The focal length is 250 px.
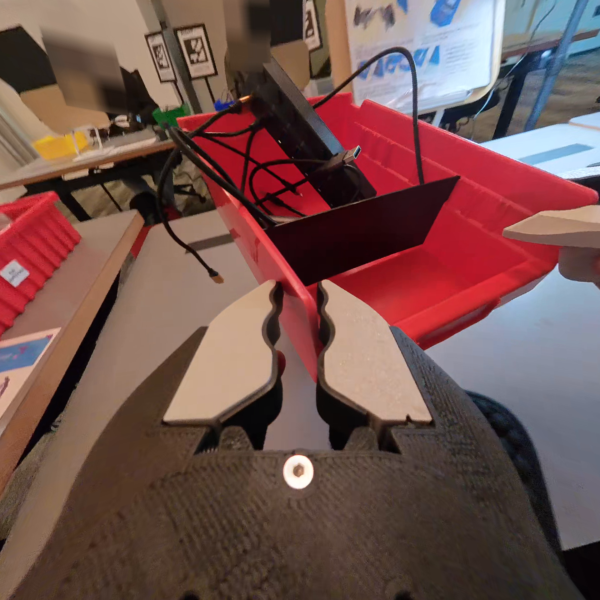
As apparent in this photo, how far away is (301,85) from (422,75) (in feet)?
4.399

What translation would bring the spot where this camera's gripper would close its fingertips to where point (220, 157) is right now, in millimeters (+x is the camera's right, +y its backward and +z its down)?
(-89, -138, -151)

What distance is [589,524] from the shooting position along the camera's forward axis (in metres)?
0.197

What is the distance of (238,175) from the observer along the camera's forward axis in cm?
30.0

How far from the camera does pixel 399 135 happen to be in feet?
0.879

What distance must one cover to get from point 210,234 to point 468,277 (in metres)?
0.559

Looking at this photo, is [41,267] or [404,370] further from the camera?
[41,267]

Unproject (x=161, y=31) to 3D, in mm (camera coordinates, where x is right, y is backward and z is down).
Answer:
(-1084, -1969, -2098)

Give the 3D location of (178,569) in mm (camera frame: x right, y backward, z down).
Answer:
(-19, -38, 41)

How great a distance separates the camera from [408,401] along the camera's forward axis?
0.223 feet

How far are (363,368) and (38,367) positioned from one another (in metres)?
0.452

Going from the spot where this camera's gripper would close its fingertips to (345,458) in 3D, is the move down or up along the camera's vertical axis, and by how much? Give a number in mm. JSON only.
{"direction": "down", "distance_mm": 42}

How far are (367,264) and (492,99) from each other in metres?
2.633

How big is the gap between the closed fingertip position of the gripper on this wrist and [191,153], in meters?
0.113

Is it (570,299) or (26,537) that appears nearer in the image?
(26,537)

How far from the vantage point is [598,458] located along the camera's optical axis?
8.74 inches

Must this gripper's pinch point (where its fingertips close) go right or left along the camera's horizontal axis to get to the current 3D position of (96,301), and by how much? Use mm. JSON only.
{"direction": "left", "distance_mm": 362}

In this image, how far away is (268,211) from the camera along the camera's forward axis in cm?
30.9

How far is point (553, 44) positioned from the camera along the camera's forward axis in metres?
1.471

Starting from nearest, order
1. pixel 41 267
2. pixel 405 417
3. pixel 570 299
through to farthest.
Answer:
pixel 405 417
pixel 570 299
pixel 41 267

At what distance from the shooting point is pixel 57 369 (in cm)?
34.9

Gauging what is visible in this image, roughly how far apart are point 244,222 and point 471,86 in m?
0.664

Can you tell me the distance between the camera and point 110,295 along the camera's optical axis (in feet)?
1.806

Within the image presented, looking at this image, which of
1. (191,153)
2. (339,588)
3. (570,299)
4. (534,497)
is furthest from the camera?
(570,299)

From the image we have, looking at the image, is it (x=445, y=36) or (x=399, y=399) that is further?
(x=445, y=36)

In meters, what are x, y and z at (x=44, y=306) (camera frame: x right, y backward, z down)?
(-0.435, -0.428, 0.011)

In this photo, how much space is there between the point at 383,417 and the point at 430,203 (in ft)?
0.747
